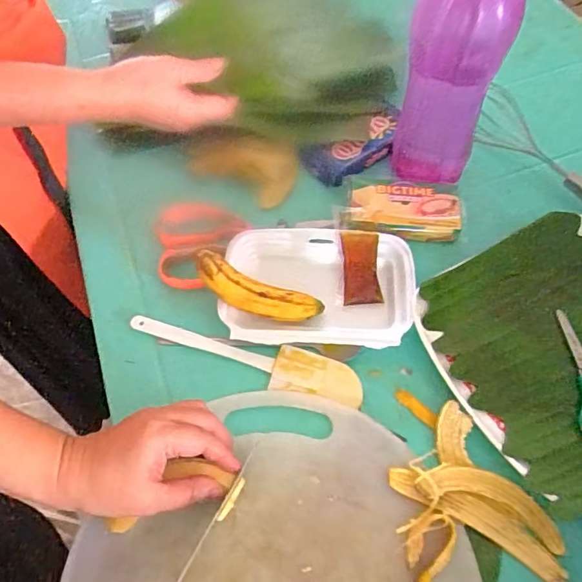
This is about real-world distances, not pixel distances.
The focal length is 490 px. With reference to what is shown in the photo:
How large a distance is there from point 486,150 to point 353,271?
0.245 m

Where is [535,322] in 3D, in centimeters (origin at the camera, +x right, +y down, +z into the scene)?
(23.2, 3.0, 46.8)

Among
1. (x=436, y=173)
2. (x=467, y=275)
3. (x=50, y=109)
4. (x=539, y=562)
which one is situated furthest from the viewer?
(x=436, y=173)

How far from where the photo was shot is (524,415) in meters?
0.422

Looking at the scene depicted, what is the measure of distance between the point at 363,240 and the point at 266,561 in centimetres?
30.1

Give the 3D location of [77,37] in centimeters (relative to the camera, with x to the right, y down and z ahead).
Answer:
(-33.1, -39.3, 76.3)

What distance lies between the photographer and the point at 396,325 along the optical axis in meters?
0.461

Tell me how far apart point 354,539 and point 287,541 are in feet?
0.167

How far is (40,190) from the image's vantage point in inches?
21.63

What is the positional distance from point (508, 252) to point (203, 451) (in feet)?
1.144

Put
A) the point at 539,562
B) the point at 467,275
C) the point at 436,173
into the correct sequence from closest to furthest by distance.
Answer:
the point at 539,562 → the point at 467,275 → the point at 436,173

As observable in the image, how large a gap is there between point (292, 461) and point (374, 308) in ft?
0.544

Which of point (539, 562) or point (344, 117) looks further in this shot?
point (344, 117)

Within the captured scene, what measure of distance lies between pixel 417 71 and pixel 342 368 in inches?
10.89

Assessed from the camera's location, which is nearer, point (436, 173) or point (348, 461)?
point (348, 461)

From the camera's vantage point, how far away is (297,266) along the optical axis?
509 millimetres

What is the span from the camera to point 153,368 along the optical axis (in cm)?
46.7

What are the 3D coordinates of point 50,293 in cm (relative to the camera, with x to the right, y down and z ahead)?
(-31.0, 0.3, 63.3)

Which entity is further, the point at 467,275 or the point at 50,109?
the point at 467,275

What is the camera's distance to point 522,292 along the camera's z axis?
48.1cm

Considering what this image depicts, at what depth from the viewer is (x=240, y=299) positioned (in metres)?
0.456

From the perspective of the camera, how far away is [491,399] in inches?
16.90

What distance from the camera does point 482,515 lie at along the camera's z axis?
0.380m
